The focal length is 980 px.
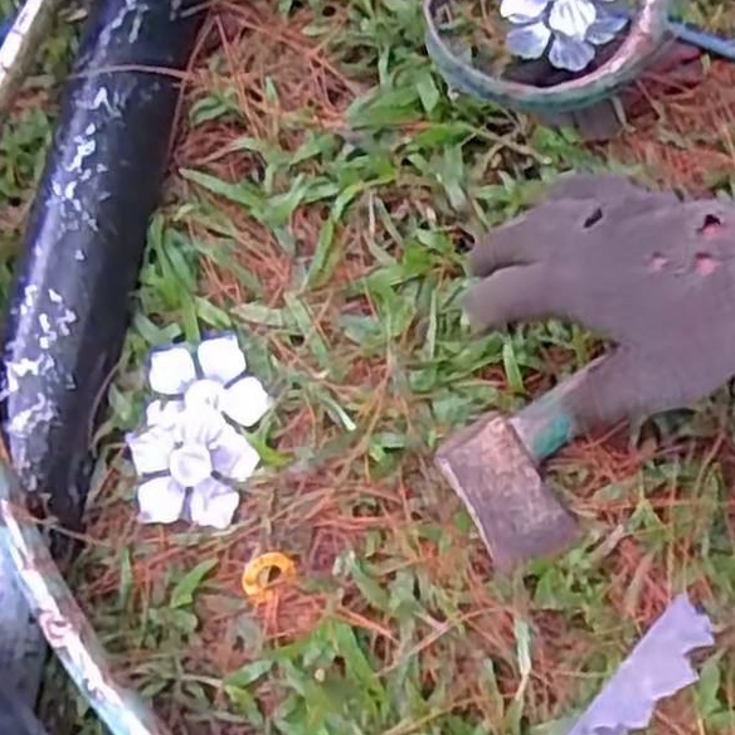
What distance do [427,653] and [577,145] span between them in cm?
35.9

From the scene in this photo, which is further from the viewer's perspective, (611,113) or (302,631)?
(611,113)

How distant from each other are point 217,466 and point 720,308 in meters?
0.332

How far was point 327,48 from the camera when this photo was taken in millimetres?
708

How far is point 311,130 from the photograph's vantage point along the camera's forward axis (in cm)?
68.5

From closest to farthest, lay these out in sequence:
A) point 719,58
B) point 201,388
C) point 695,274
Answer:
point 695,274 → point 201,388 → point 719,58

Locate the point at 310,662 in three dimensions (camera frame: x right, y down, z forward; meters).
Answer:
(-0.032, 0.169, 0.584)

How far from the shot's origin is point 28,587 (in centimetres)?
54.4

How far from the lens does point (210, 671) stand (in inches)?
23.48

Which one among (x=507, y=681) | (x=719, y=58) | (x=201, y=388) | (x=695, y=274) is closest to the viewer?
(x=695, y=274)

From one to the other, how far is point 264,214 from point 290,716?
32.4 cm

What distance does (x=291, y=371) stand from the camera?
0.644 m

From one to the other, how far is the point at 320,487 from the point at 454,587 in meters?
0.101

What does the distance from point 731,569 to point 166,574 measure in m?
0.345

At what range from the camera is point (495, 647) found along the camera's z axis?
58.8 centimetres

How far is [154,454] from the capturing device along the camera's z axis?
63.3 centimetres

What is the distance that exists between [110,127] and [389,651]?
38.1 cm

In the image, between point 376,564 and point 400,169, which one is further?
point 400,169

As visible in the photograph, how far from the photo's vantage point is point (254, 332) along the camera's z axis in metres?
0.656

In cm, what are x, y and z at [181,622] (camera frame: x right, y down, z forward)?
(-10.9, 15.0, 60.6)

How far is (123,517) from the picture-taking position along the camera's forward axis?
2.064 feet

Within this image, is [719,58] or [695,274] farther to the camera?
[719,58]

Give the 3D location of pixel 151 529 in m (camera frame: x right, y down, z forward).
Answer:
(-0.132, 0.099, 0.624)
